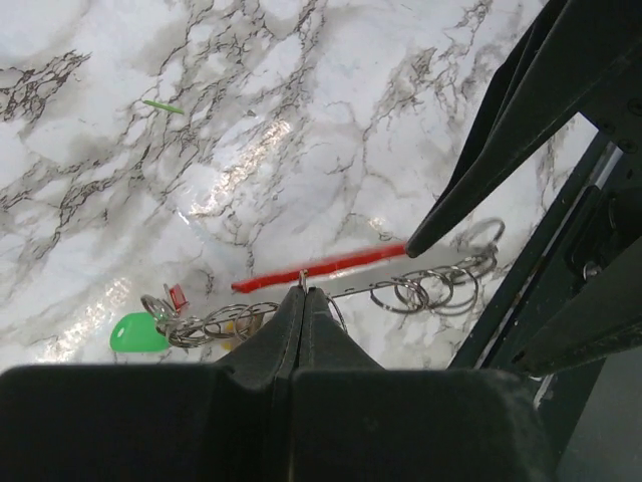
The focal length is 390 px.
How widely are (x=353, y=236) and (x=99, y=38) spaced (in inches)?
9.42

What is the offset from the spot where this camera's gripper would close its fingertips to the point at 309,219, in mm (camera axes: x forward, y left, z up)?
(171, 5, 40)

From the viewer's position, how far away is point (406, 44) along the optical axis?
0.378 meters

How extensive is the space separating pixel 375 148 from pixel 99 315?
254mm

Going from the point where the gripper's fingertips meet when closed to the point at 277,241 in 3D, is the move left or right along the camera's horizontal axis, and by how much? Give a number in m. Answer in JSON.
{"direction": "left", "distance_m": 0.030}

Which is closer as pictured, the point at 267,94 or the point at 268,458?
the point at 268,458

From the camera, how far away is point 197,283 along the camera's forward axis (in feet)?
0.930

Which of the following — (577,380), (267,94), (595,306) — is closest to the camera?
(595,306)

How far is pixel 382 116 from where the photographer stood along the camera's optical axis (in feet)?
1.175

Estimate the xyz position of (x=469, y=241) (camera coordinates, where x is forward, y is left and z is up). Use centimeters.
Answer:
(37.9, -14.1, 0.4)

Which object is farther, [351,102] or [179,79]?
[351,102]

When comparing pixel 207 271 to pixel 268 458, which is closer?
pixel 268 458

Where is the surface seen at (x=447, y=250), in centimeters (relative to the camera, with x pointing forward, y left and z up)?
(36.8, -11.6, -0.4)

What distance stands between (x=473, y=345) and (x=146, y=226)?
0.301 m

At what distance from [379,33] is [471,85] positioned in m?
0.112

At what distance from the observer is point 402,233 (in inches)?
13.85

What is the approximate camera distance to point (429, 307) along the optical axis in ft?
1.158

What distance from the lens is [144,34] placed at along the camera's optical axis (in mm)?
290

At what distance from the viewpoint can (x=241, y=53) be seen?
12.42 inches

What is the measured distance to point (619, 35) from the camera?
8.0 cm

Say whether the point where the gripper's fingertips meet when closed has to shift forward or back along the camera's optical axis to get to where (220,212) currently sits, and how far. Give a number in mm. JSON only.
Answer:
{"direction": "forward", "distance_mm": 146}

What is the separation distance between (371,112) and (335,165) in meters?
0.064

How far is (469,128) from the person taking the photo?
395mm

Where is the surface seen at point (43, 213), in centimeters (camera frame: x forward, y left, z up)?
(25.3, 18.3, 2.1)

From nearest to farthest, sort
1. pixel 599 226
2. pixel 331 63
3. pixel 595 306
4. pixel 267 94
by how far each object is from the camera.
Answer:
1. pixel 595 306
2. pixel 267 94
3. pixel 331 63
4. pixel 599 226

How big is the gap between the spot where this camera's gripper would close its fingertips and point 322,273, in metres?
0.170

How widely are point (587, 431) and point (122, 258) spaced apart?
470 mm
